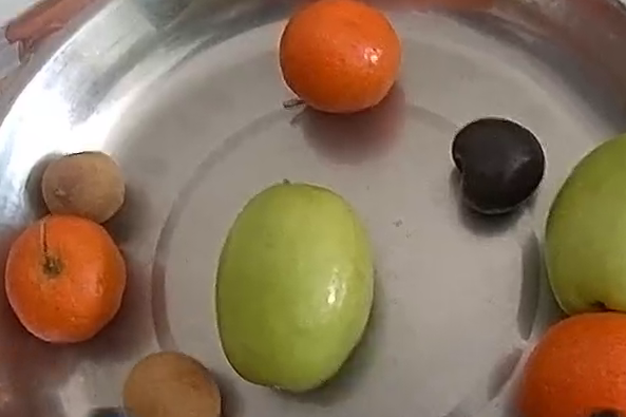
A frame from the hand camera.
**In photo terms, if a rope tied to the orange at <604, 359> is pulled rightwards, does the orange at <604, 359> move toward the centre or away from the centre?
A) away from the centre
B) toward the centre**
A

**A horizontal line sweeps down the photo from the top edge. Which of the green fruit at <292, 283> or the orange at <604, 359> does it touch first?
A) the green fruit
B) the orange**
A

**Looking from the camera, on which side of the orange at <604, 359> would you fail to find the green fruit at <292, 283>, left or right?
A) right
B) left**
A

